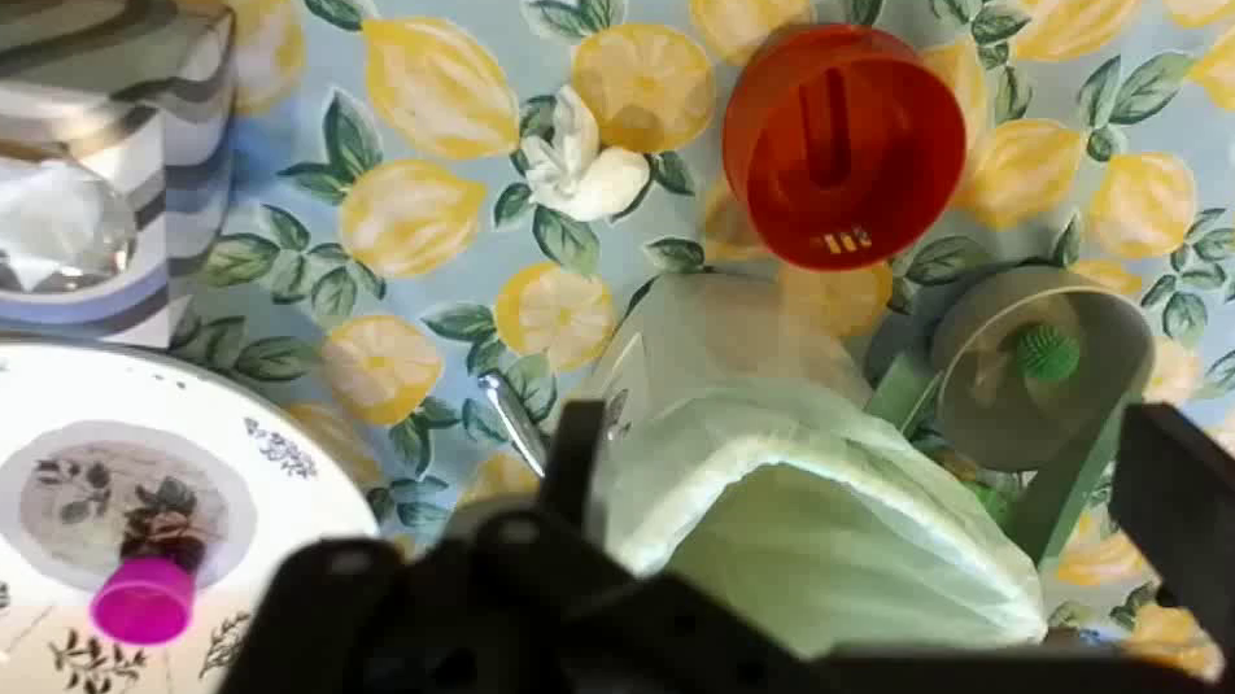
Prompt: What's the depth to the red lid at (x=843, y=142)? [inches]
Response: 21.5 inches

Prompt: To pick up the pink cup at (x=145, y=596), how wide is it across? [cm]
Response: 5.7 centimeters

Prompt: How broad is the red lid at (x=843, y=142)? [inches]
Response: 4.8 inches

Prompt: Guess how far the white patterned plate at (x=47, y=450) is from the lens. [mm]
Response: 576 millimeters

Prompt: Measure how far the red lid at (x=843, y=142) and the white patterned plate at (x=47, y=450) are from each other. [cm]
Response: 51.1 centimeters

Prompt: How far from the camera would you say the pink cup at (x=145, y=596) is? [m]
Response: 0.609 meters

